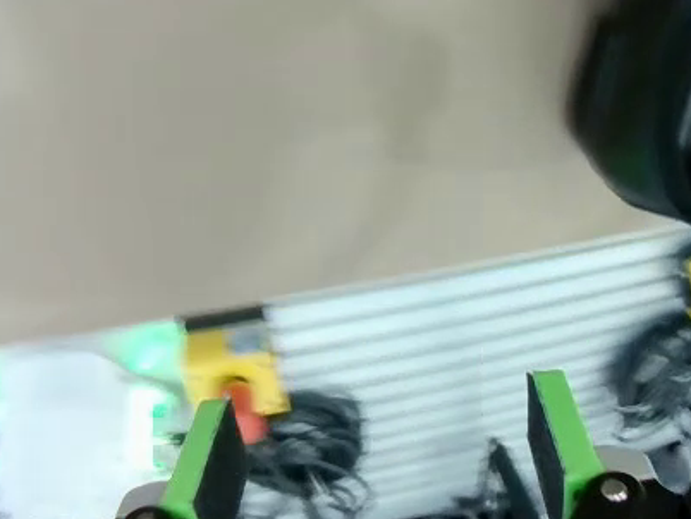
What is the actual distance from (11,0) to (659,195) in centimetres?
28.5

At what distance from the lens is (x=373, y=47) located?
10.37 inches

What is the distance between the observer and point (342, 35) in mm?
258

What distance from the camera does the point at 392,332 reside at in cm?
56.0

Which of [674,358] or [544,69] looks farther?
[674,358]

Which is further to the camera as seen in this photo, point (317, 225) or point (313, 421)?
point (313, 421)

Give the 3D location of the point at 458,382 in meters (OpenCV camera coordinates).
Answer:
(0.114, 0.126, 0.621)

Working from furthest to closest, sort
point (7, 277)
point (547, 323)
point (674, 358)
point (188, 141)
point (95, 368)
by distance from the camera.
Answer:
point (674, 358)
point (547, 323)
point (95, 368)
point (7, 277)
point (188, 141)

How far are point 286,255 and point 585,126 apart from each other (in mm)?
162

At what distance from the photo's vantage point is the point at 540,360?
2.055ft

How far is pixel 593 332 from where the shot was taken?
0.618 meters

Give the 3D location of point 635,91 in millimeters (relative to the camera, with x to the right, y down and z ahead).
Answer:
(116, -67, 226)

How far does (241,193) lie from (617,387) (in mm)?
546

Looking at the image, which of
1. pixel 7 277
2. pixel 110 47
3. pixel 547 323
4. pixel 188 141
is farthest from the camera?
pixel 547 323

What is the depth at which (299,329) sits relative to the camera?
540 mm

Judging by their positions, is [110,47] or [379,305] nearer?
[110,47]

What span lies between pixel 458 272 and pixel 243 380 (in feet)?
0.661

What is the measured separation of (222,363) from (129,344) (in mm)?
88

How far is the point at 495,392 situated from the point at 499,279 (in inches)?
6.48

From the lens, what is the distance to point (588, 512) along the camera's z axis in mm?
90

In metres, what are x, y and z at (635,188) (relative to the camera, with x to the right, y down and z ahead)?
(0.127, -0.031, 0.252)

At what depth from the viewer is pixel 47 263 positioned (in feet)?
0.973

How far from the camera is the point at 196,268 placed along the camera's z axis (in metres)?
0.317
